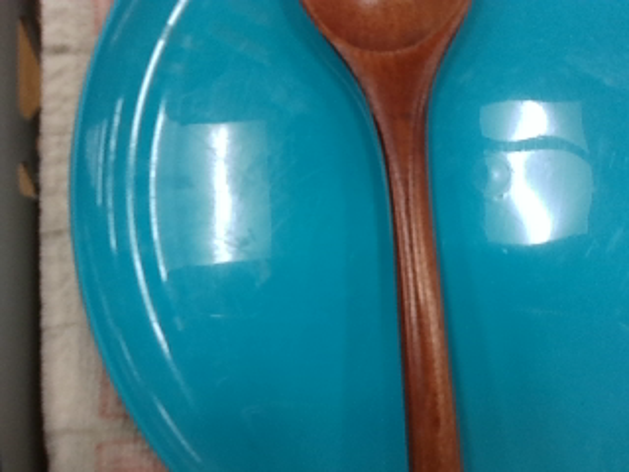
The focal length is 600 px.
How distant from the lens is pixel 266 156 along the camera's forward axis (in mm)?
131

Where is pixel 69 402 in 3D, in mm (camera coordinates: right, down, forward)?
(-54, 35, 128)

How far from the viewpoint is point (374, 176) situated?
130 millimetres

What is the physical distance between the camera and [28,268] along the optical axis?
0.435 feet

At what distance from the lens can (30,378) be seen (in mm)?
130

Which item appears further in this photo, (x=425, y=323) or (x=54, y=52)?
(x=54, y=52)

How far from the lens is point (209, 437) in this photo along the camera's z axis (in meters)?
0.123

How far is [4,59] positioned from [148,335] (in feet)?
0.224

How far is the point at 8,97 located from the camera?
0.132 meters

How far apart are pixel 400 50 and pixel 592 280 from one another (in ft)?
0.203

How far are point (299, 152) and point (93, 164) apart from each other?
4.4 cm

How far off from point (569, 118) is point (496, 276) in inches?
1.46

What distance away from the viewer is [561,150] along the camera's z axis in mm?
128

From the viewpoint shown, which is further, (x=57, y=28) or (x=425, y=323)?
(x=57, y=28)

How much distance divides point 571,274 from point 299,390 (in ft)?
0.201

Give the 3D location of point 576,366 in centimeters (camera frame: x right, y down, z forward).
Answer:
(5.1, 2.7, 12.4)

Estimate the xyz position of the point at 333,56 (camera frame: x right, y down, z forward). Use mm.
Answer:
(2, -39, 133)

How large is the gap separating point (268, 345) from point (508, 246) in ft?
0.179

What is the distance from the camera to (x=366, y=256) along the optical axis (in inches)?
5.05

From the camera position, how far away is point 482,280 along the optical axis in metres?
0.126
